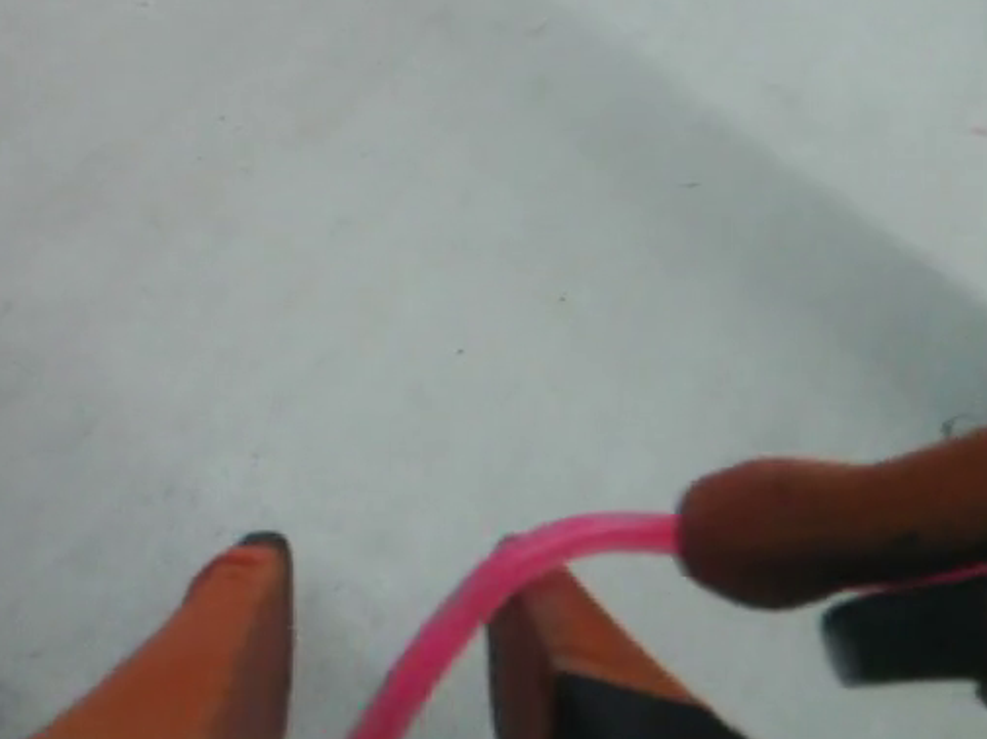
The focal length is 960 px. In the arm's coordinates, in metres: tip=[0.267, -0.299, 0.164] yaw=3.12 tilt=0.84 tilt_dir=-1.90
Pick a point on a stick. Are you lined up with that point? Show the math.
Stick: at (429, 685)
Going straight down, the gripper lands at: (206, 700)
Gap right in the picture ≈ 0.060 m
Gap up in the picture ≈ 0.005 m
Picture right, in the arm's axes = (cos(yaw), sin(yaw)) = (cos(3.12), sin(3.12)) = (-1.000, 0.022)
Picture up, in the arm's axes = (-sin(yaw), cos(yaw)) = (-0.022, -1.000)
Move = gap right · picture right + gap up · picture up = 0.060 · (-1.000, 0.022) + 0.005 · (-0.022, -1.000) = (-0.060, -0.004) m
Target = tip + move = (0.267, -0.299) + (-0.060, -0.004) = (0.207, -0.303) m
Distance to move = √((-0.060)² + (-0.004)²) = 0.060 m
Lined up (within 0.02 m)? 0.060 ≥ 0.02, so no
